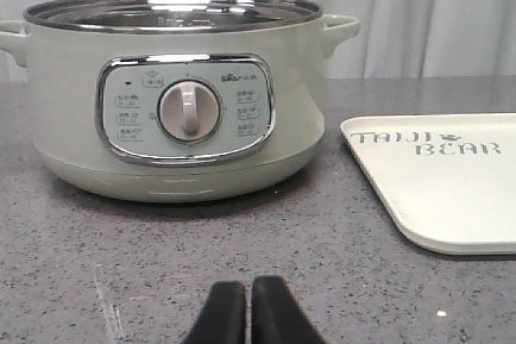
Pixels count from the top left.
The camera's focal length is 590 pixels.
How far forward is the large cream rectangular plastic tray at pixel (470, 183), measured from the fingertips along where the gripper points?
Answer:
about 32.9 cm
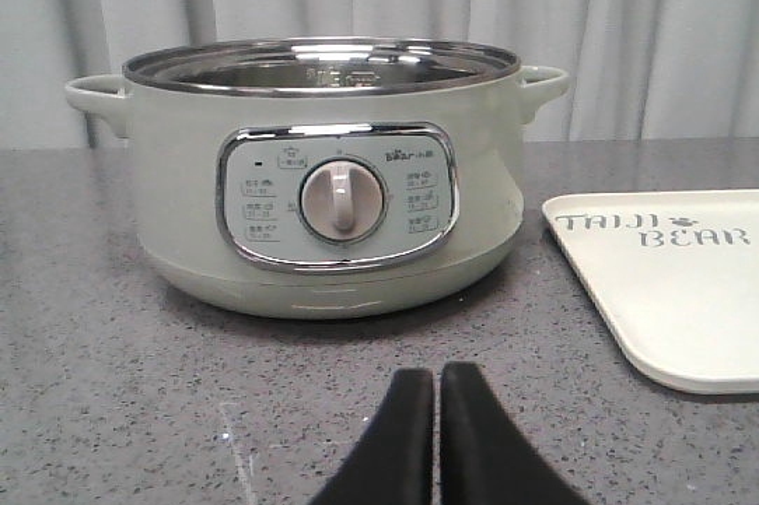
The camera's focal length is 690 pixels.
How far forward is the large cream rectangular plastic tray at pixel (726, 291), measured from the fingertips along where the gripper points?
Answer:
about 27.3 cm
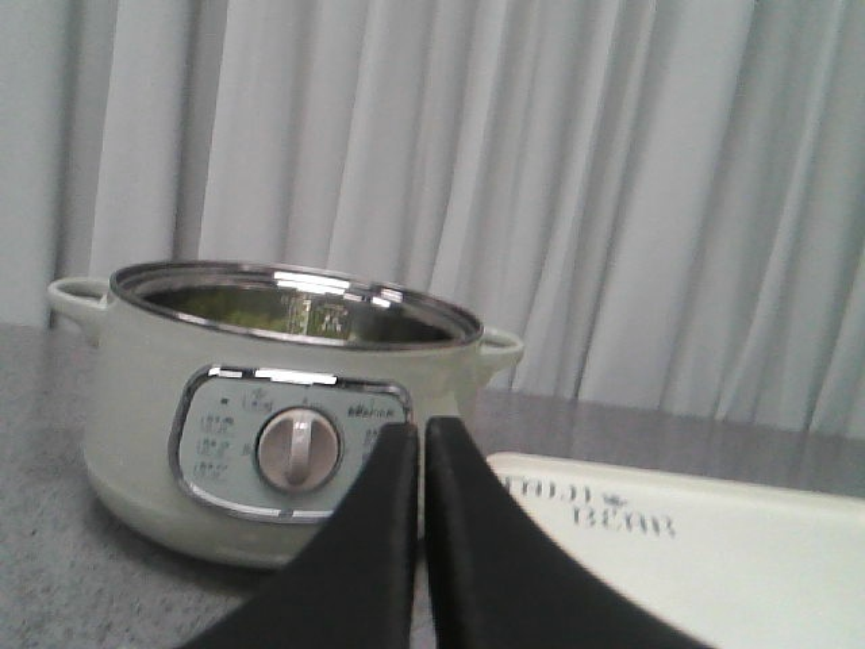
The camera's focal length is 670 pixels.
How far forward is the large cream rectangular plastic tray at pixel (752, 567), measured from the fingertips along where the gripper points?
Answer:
about 25.6 cm
